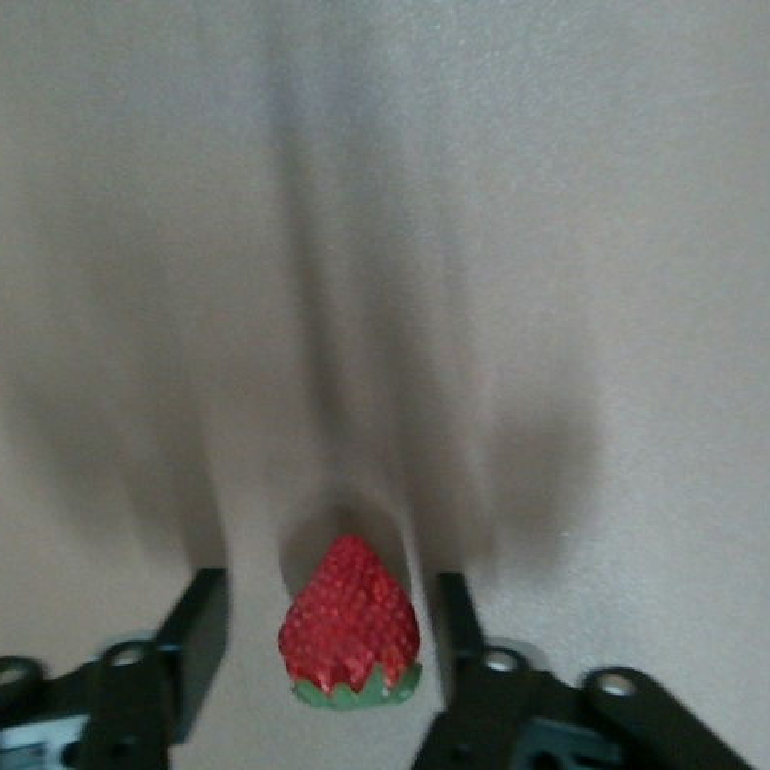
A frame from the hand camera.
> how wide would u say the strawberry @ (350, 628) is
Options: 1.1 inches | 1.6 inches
1.1 inches
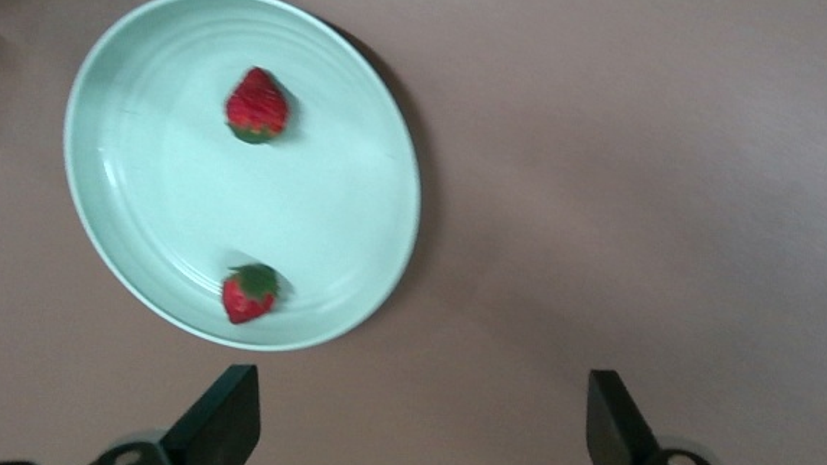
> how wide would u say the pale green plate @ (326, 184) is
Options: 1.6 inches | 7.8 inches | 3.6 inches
7.8 inches
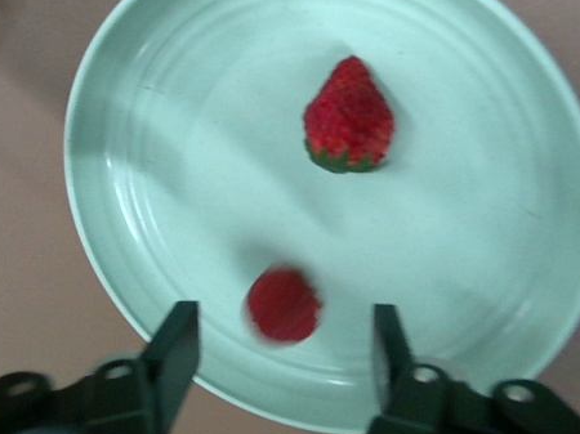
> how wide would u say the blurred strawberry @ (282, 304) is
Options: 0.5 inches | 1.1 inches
1.1 inches
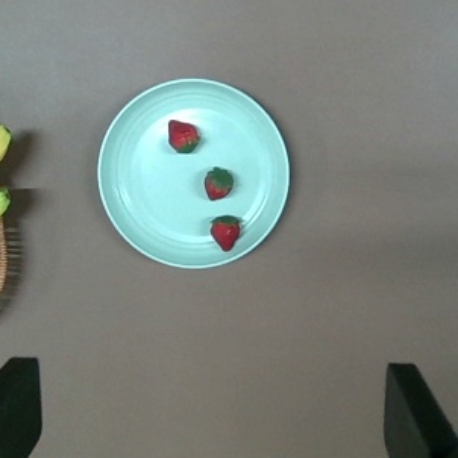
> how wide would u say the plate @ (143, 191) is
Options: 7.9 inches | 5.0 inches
7.9 inches
